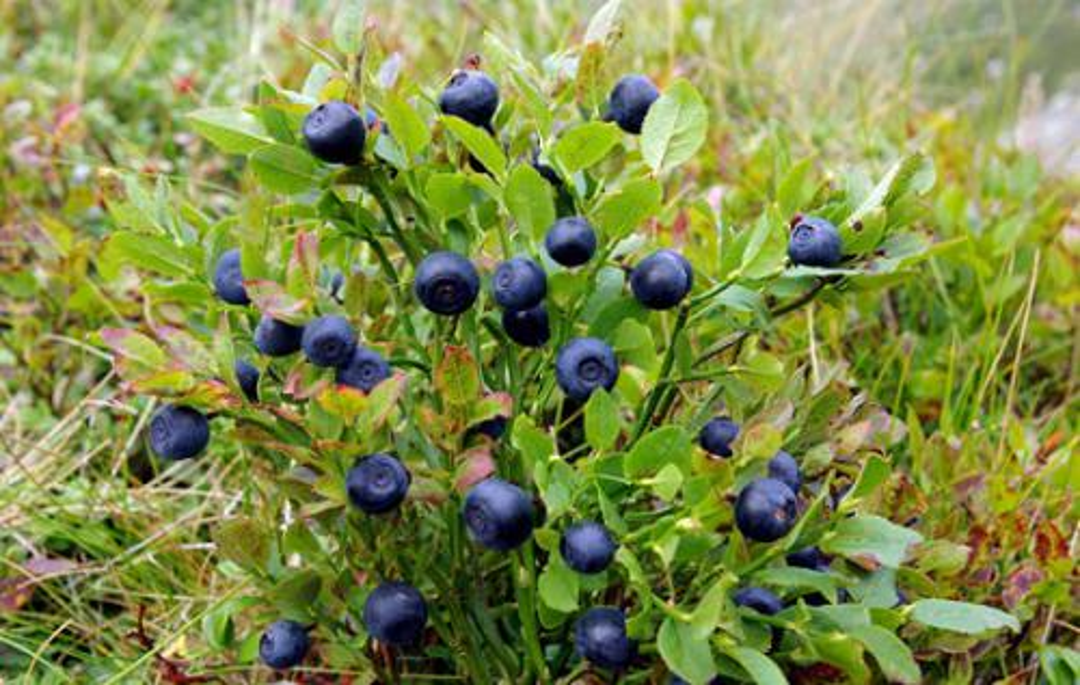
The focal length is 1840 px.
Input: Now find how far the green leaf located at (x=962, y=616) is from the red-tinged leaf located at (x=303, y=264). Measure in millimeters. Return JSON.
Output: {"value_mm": 98}
